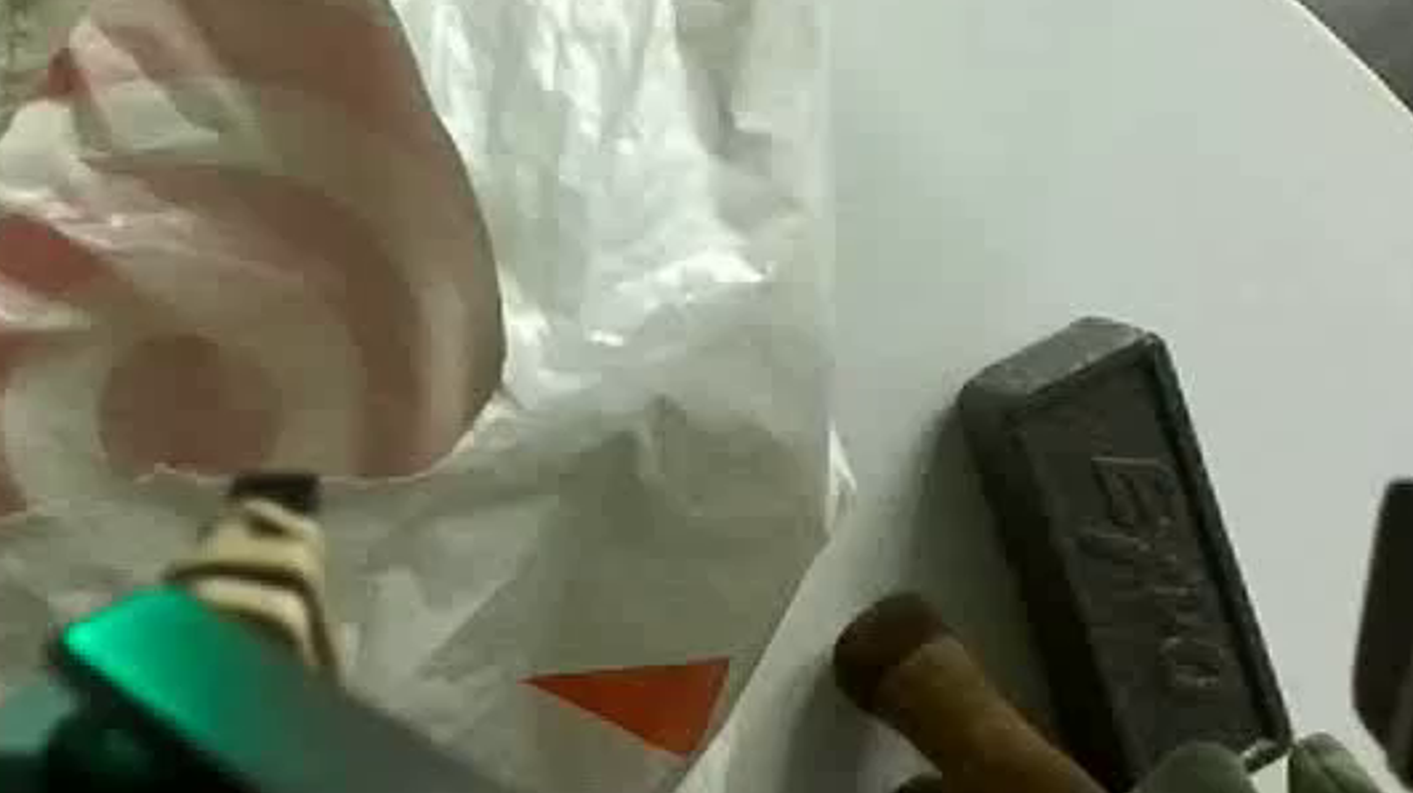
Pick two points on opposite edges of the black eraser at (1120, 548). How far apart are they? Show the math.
True span ≈ 5.6 cm
Edges: (1014, 583), (1220, 517)
Apparent span = sqrt((1220 - 1014)^2 + (583 - 517)^2) = 216 px
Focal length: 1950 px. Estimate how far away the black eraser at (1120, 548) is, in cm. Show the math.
Distance from the camera = focal length * true span / apparent span = 1950 * 5.6 / 216 = 50.6 cm
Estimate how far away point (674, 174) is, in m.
0.326
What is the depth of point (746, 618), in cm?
31.7
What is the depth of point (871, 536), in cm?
51.9
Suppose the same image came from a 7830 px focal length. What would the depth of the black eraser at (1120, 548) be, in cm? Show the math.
Distance from the camera = focal length * true span / apparent span = 7830 * 5.6 / 216 = 203.0 cm
